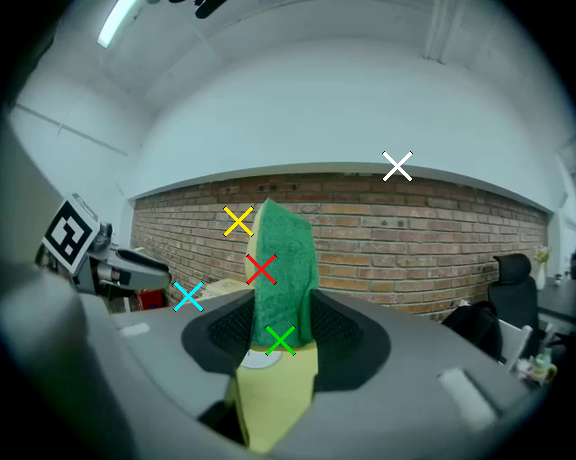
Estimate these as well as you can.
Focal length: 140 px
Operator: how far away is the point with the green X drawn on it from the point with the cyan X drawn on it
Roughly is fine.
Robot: approx. 114 cm
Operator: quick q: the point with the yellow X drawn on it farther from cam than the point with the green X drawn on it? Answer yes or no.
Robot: yes
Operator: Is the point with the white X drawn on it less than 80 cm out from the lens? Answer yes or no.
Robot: yes
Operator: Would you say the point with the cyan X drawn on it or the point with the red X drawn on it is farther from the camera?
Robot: the point with the cyan X drawn on it
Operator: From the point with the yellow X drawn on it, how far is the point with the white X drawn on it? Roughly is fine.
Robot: approx. 84 cm
